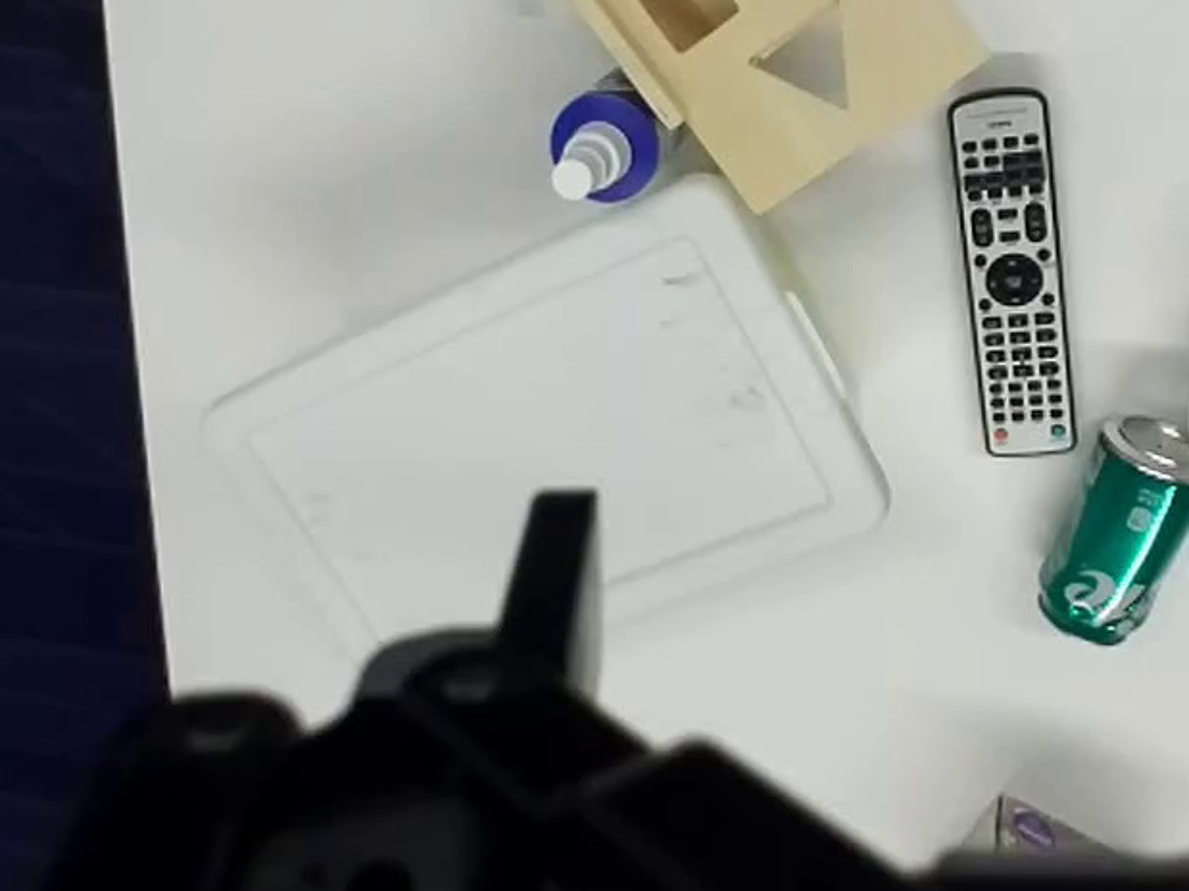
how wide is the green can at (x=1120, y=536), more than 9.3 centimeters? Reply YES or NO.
NO.
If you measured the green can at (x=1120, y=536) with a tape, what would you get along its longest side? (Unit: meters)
0.129 meters.
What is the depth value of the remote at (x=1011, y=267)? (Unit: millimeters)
766 millimeters.
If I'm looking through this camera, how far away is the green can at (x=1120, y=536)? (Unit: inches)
30.1 inches.
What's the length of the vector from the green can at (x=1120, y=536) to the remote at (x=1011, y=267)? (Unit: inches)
6.2 inches.
